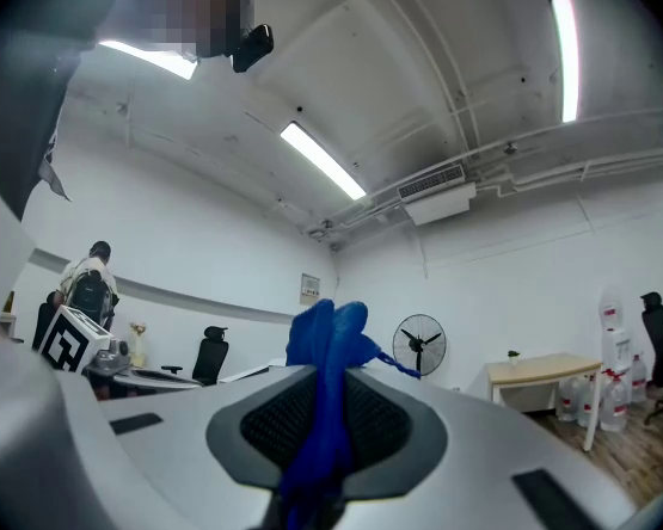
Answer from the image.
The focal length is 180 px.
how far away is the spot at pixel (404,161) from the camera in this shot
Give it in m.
2.353 m
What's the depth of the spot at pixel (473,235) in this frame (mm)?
2253 mm
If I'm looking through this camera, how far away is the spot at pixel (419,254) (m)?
2.754 m
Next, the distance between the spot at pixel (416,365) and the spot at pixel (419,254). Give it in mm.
1675 mm
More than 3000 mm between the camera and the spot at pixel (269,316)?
nope
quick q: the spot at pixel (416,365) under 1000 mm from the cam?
nope
